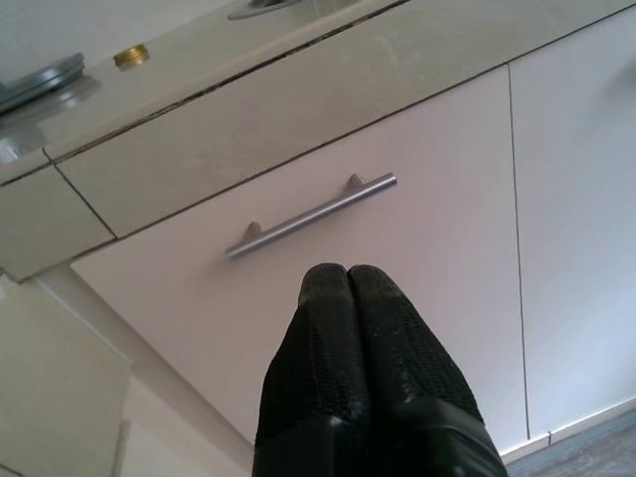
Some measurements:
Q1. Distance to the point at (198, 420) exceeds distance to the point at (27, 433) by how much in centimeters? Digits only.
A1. 18.0

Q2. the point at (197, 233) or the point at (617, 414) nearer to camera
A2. point at (197, 233)

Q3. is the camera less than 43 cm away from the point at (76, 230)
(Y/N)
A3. Y

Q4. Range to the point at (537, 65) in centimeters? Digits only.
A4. 31.0

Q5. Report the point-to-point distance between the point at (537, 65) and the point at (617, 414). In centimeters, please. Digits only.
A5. 72.4

